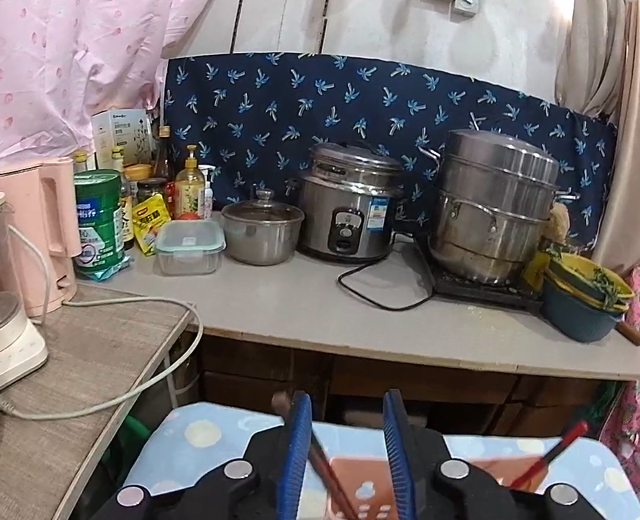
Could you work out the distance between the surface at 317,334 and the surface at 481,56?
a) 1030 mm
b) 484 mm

a)

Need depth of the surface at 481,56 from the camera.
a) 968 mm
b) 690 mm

a)

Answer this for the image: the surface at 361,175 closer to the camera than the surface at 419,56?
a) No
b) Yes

b)

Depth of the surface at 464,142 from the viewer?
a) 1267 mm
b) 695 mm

b)

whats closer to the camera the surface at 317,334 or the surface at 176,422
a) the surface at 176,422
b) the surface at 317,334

a)

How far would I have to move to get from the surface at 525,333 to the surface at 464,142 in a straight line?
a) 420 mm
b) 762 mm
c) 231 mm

a)

